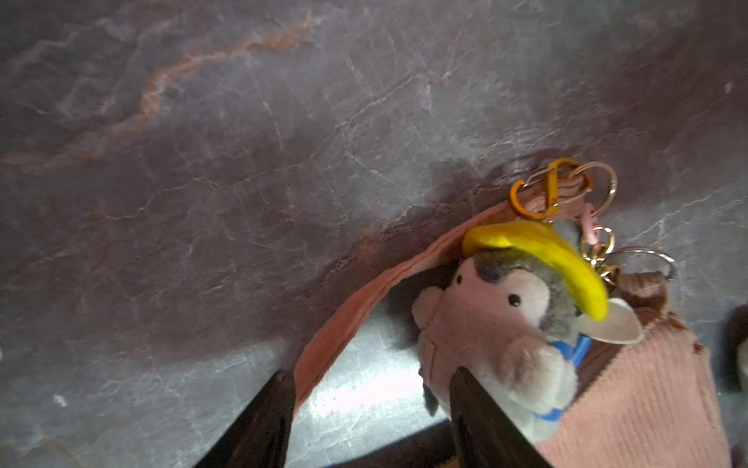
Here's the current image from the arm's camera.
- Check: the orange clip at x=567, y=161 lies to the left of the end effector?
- No.
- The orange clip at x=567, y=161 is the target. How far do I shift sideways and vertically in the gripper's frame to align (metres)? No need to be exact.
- Right 0.11 m and up 0.05 m.
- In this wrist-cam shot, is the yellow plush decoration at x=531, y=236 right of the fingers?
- Yes.
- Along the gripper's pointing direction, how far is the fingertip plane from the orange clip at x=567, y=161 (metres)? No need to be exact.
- 0.09 m.
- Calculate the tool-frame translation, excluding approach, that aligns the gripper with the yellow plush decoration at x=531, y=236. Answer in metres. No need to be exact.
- Right 0.06 m and up 0.04 m.
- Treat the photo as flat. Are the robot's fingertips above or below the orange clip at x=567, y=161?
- Below.
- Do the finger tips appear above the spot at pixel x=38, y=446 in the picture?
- Yes.
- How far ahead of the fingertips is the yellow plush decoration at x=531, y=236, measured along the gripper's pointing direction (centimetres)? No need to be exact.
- 3 cm.
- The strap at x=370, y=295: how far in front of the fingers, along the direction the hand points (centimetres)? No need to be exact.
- 3 cm.
